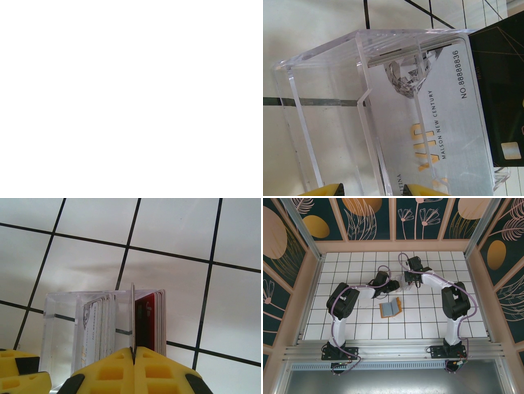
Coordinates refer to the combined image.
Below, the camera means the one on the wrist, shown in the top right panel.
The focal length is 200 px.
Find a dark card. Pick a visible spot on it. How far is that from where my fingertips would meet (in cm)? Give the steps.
Where the fingertips would meet: pixel (373, 193), depth ~ 9.4 cm
Dark card: pixel (505, 73), depth ~ 10.5 cm
Forward = object depth - fingertip depth = 10.5 - 9.4 = 1.1 cm
Right of the fingertips ~ 7.1 cm
Down from the fingertips ~ -5.9 cm
Total distance = sqrt(forward**2 + right**2 + down**2) = sqrt(1.1**2 + 7.1**2 + (-5.9)**2) = 9.3 cm
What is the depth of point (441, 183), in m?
0.11
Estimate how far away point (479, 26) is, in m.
0.33
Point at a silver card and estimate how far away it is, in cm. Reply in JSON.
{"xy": [446, 124], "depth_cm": 10.7}
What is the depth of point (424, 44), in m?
0.10
